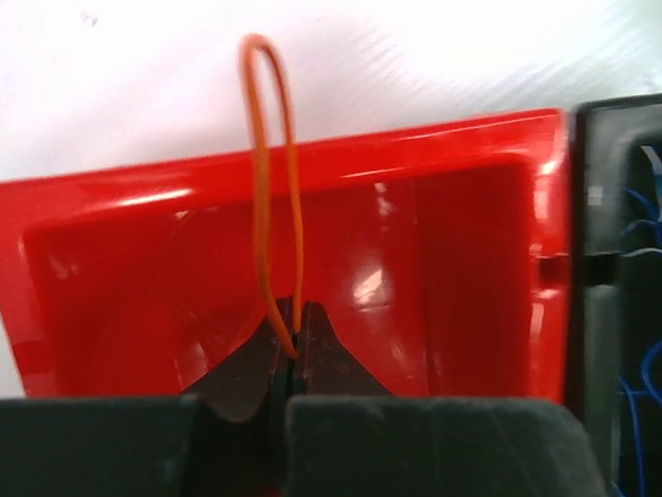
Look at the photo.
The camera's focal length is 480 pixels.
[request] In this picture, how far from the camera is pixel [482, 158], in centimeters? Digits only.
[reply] 9.9
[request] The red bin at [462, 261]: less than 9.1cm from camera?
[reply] no
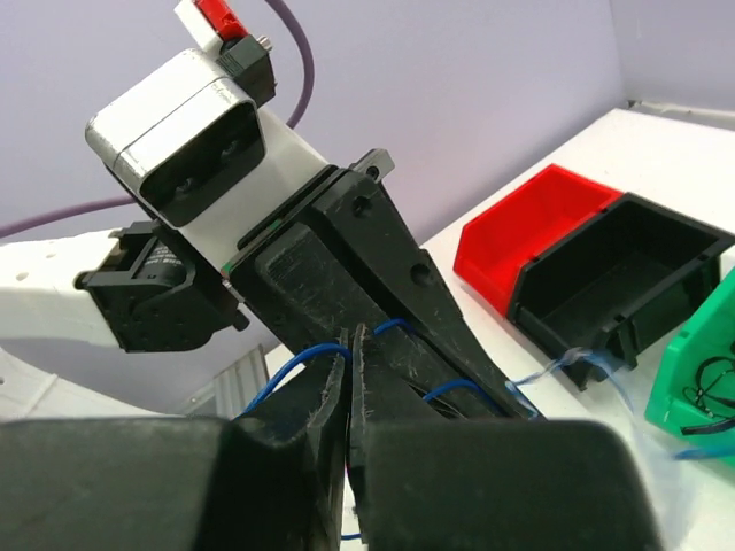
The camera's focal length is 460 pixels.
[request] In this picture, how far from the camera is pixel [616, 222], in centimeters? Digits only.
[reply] 47.2
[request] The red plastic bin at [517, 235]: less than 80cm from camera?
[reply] yes
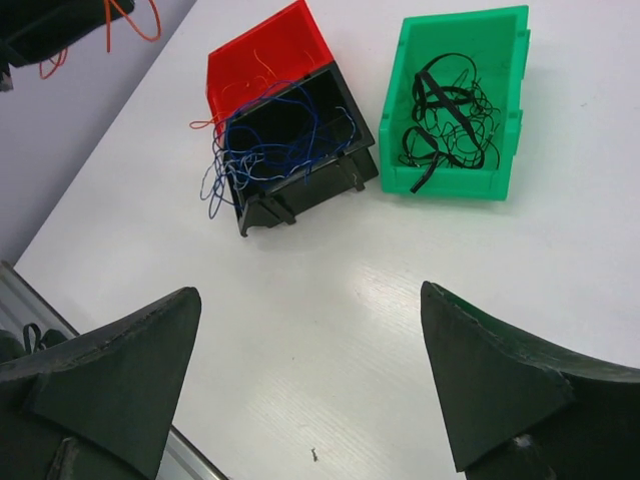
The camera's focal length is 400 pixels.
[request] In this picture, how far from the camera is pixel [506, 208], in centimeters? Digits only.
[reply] 38.8
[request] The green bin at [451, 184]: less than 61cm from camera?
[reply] yes
